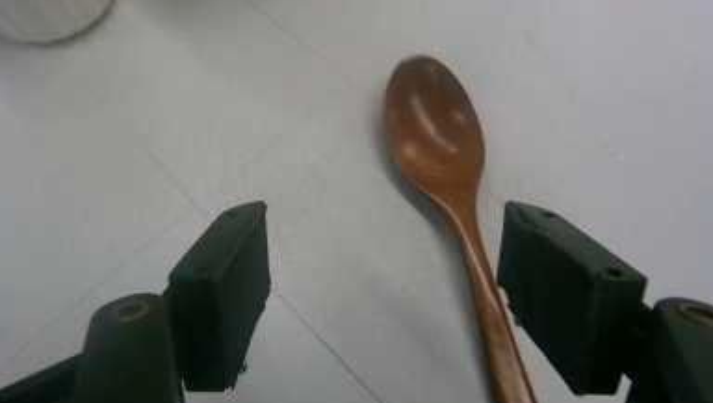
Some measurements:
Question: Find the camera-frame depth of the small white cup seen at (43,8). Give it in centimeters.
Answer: The estimated depth of the small white cup seen at (43,8) from the camera is 18.3 cm.

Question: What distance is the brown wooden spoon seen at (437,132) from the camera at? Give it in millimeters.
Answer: The brown wooden spoon seen at (437,132) has a depth from the camera of 172 mm.

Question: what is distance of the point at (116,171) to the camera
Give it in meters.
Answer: Looking through the camera, the point at (116,171) is about 0.176 m away.

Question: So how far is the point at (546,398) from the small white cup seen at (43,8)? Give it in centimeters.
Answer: The Euclidean distance from the point at (546,398) to the small white cup seen at (43,8) measures 27.1 cm.

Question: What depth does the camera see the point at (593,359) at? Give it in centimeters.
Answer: The point at (593,359) has a depth from the camera of 7.1 cm.

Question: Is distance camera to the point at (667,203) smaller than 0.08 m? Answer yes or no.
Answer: no

